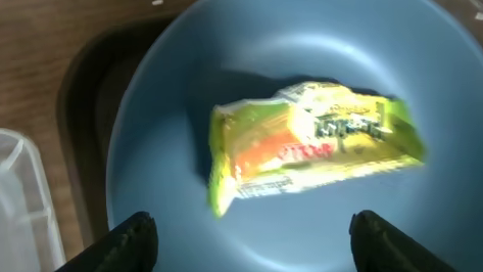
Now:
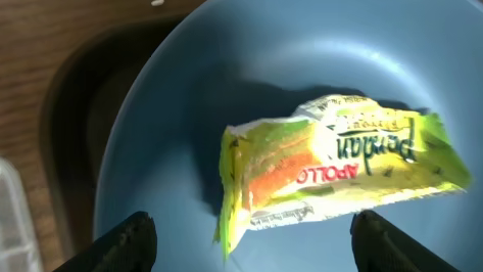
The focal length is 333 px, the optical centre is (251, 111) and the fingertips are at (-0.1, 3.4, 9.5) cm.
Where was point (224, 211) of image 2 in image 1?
[213, 179]
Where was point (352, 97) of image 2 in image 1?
[326, 84]
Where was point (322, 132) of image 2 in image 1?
[300, 114]
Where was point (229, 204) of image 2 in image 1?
[218, 173]
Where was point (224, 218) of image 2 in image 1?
[213, 185]
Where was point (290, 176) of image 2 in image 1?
[272, 152]
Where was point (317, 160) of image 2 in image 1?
[296, 138]
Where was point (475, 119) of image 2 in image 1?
[434, 103]
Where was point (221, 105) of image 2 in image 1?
[211, 88]
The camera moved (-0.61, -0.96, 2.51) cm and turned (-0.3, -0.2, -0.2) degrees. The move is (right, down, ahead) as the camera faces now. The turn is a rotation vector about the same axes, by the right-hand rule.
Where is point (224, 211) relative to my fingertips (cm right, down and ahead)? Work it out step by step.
Same point in image 1: (213, 179)
Lens distortion: small
With the camera's turn undone = (213, 179) rotated by (0.3, 0.2, 0.2) degrees = (214, 177)
Parallax in y = 177 − 211 = -34 px
Pixels from centre = 177 − 111 = 66 px
Depth = (focal length × move down − pixels from centre × move ahead) / parallax = (333 × (-0.96) − 66 × 2.51) / (-34) = (-319.68 − 165.66) / (-34) = -485.34 / (-34) = 14.3 cm
Right of the camera = (x − centre x) × depth / focal length = (224 − 251) × 14.3 / 333 = -1.2 cm
Down from the camera = (y − centre y) × depth / focal length = (211 − 111) × 14.3 / 333 = 4.3 cm
From the fingertips = (right, down, depth) − fingertips = (-1.2, 4.3, 14.3) − (-0.1, 3.4, 9.5) = (-1.1, 0.9, 4.8) cm
Is that point where the fingertips would close? no
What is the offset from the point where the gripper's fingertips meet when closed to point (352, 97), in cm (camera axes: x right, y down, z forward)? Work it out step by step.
Same point in image 1: (326, 84)
Lens distortion: small
With the camera's turn undone = (326, 84) rotated by (0.3, 0.2, 0.2) degrees = (327, 82)
Parallax in x = 327 − 352 = -25 px
Pixels from centre = 327 − 251 = 76 px
Depth = (focal length × move right − pixels from centre × move ahead) / parallax = (333 × (-0.61) − 76 × 2.51) / (-25) = (-203.13 − 190.76) / (-25) = -393.89 / (-25) = 15.8 cm
Right of the camera = (x − centre x) × depth / focal length = (352 − 251) × 15.8 / 333 = 4.8 cm
Down from the camera = (y − centre y) × depth / focal length = (97 − 111) × 15.8 / 333 = -0.7 cm
From the fingertips = (right, down, depth) − fingertips = (4.8, -0.7, 15.8) − (-0.1, 3.4, 9.5) = (4.9, -4.1, 6.3) cm
Is that point where the fingertips would close? no
